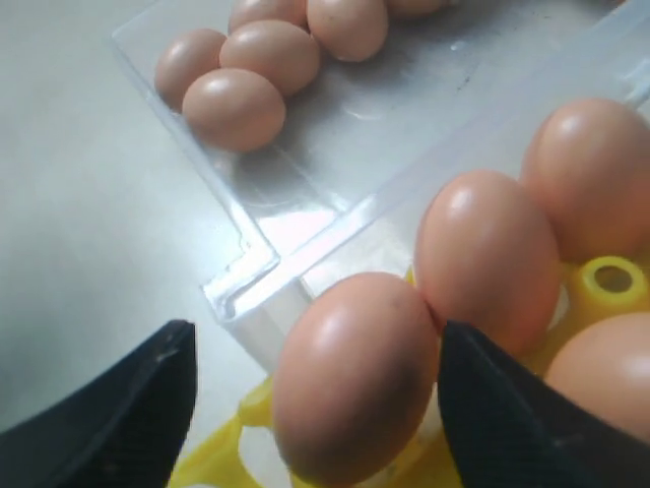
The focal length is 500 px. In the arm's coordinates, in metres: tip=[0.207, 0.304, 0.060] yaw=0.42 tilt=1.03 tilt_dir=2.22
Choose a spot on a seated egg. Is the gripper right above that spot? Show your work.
Seated egg: pixel (350, 376)
Where the gripper would land: (323, 358)
Offset right in the picture ≈ 0.007 m
Offset up in the picture ≈ -0.004 m
Picture right, in the arm's axes = (cos(yaw), sin(yaw)) = (cos(0.42), sin(0.42)) = (0.913, 0.408)
Picture up, in the arm's axes = (-sin(yaw), cos(yaw)) = (-0.408, 0.913)
Move = offset right · picture right + offset up · picture up = 0.007 · (0.913, 0.408) + (-0.004) · (-0.408, 0.913) = (0.008, -0.001) m
New position = tip + move = (0.207, 0.304) + (0.008, -0.001) = (0.215, 0.303) m
Length of the move = √(0.008² + (-0.001)²) = 0.008 m
Lined up (within 0.02 m)? 0.008 < 0.02, so yes
